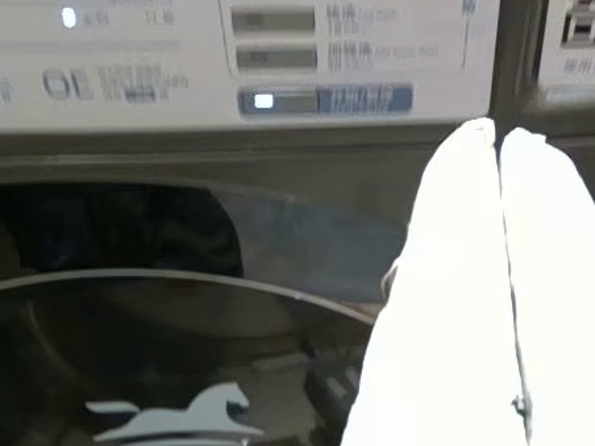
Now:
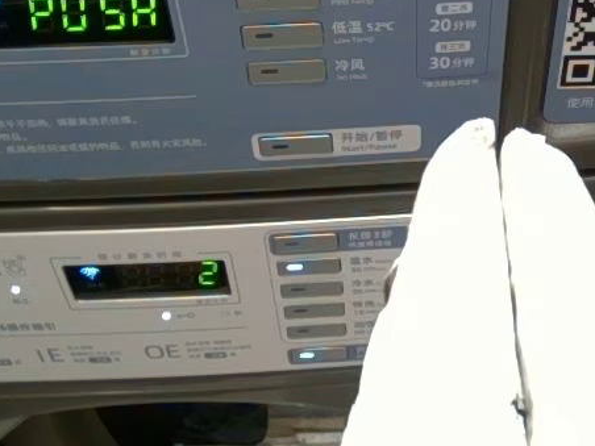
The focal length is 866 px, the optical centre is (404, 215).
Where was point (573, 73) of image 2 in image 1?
out of view
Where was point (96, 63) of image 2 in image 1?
out of view
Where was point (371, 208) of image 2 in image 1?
out of view
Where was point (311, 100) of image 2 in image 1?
out of view
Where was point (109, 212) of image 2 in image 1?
out of view
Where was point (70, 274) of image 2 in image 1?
out of view
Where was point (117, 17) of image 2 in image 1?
out of view
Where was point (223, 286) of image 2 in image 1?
out of view
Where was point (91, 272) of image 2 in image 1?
out of view
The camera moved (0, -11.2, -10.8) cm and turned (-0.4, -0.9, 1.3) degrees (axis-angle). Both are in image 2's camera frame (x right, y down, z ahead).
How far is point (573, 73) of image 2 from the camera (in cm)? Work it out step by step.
In image 1: out of view, so can't triangulate
Estimated depth ≈ 32.9 cm
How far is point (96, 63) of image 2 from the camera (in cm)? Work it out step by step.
In image 1: out of view, so can't triangulate
Estimated depth ≈ 29.8 cm
